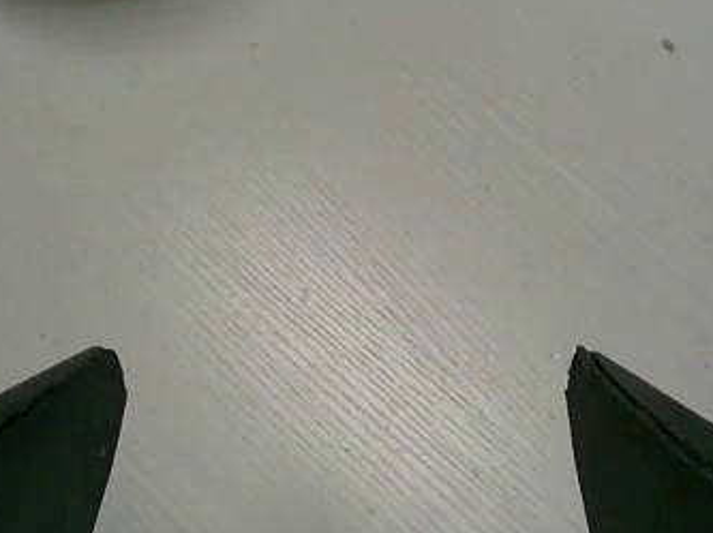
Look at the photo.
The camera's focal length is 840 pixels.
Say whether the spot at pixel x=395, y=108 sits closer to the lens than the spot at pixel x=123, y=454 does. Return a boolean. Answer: false
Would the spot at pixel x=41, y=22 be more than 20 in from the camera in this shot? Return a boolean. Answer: false
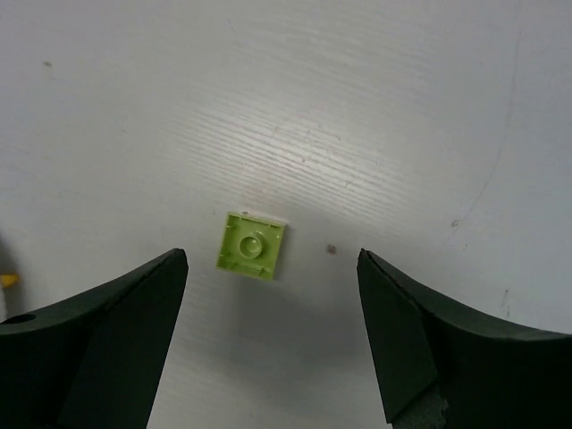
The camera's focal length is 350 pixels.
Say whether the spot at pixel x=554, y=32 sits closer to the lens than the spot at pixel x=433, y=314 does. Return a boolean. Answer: false
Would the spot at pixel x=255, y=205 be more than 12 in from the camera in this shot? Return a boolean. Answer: false
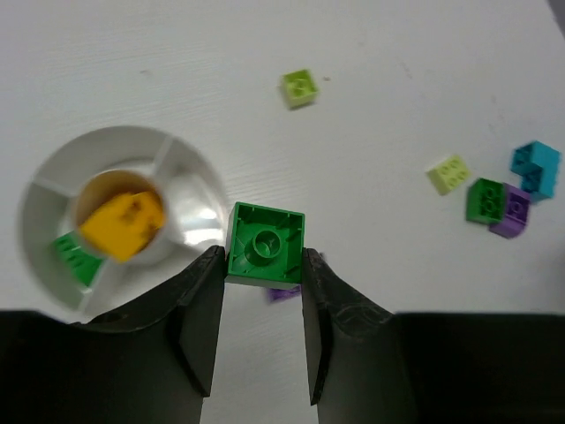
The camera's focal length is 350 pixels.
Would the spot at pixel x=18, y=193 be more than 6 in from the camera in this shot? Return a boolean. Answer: true
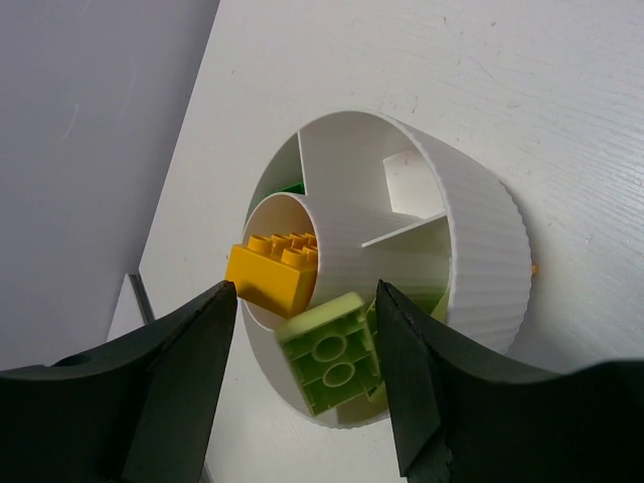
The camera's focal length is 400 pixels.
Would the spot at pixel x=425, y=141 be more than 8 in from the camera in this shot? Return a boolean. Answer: false
